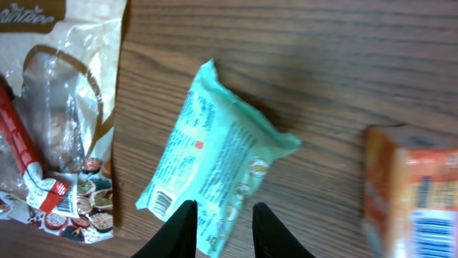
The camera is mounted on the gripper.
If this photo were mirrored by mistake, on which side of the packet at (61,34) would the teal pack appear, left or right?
left
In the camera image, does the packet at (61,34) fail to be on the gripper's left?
no
